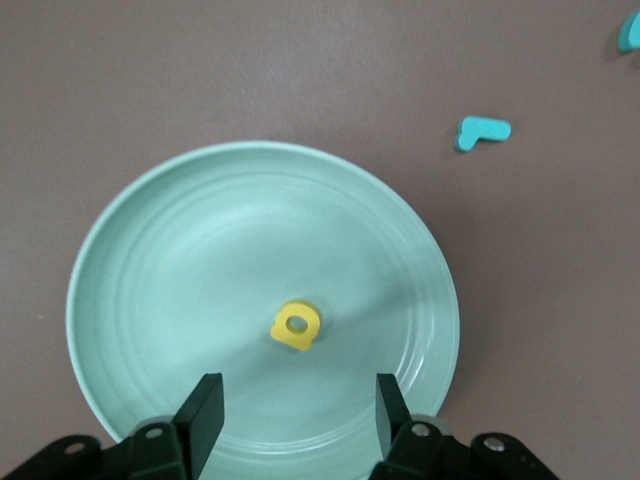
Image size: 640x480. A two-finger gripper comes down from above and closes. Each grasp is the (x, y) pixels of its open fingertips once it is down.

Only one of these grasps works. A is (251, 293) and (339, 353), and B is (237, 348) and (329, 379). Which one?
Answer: A

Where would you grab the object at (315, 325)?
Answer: [[258, 307], [336, 335]]

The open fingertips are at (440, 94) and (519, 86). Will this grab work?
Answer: No

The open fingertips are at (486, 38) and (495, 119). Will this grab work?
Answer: No

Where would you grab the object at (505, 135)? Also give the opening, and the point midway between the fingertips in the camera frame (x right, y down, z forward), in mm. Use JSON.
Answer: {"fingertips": [[476, 172], [482, 98]], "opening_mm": 38, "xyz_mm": [81, -56, 200]}

